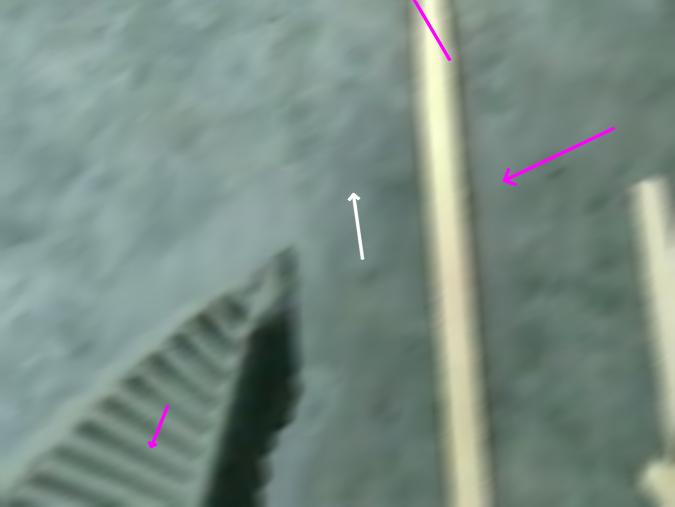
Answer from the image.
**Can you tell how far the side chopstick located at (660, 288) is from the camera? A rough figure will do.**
roughly 17cm

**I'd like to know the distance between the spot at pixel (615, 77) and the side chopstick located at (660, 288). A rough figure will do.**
roughly 4cm

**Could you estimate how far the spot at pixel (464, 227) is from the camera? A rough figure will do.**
roughly 17cm

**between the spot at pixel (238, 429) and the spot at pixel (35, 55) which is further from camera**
the spot at pixel (35, 55)

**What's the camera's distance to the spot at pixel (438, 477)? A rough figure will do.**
roughly 17cm

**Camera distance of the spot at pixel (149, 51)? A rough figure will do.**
roughly 18cm

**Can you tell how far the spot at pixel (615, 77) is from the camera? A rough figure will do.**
roughly 17cm

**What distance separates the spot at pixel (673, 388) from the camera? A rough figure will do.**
roughly 17cm

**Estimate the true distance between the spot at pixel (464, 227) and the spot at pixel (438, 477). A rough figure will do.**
roughly 4cm

